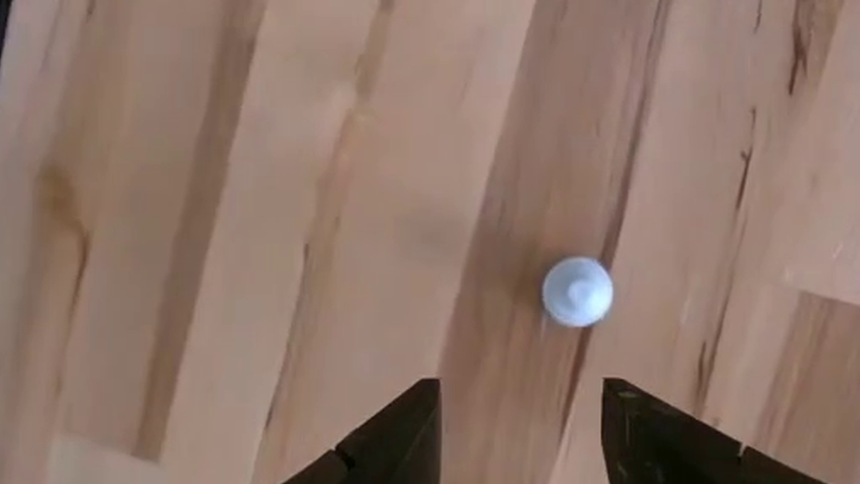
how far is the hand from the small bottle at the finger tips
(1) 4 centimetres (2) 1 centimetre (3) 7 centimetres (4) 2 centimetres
1
